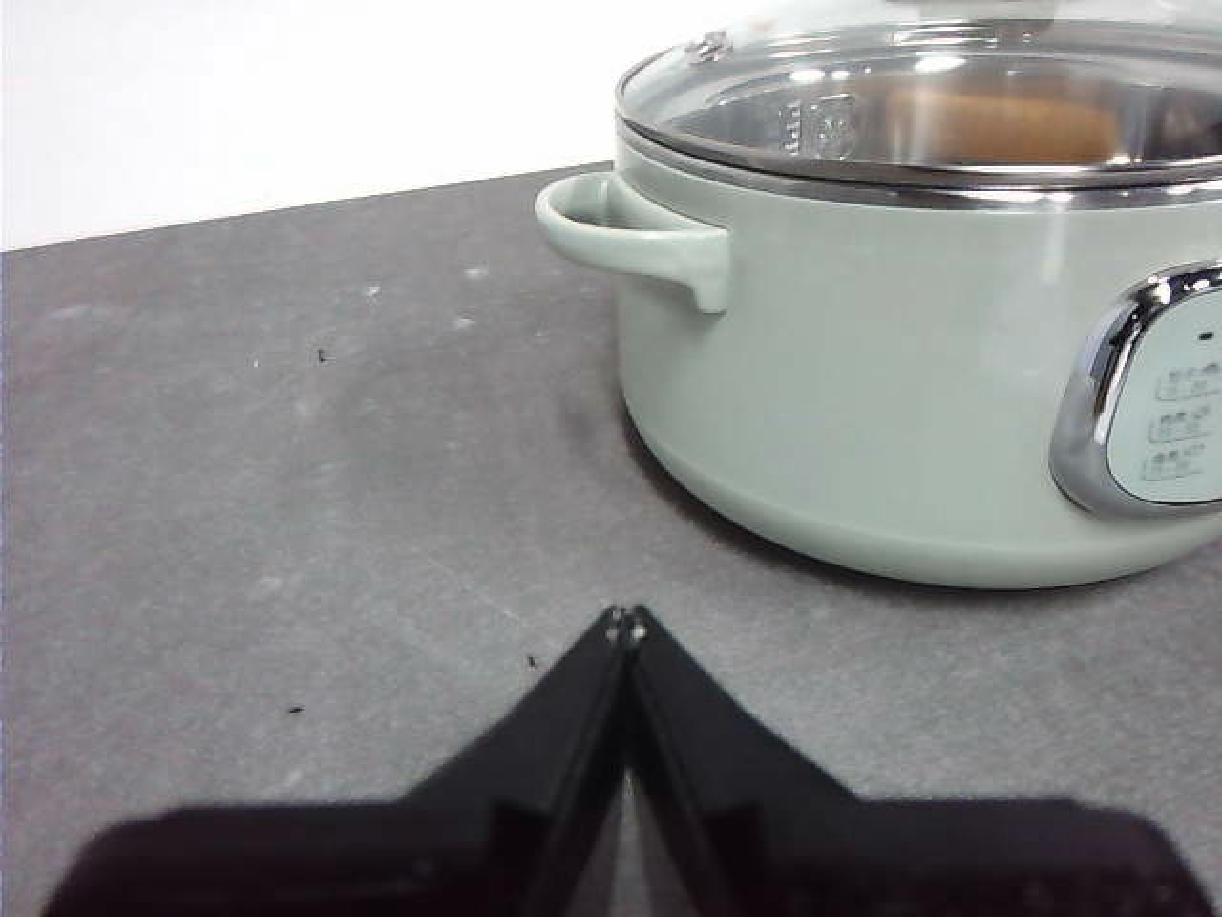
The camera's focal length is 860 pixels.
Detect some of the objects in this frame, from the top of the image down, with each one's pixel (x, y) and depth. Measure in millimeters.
orange-brown food item: [932, 123]; 371 mm
light green electric pot: [917, 291]; 215 mm

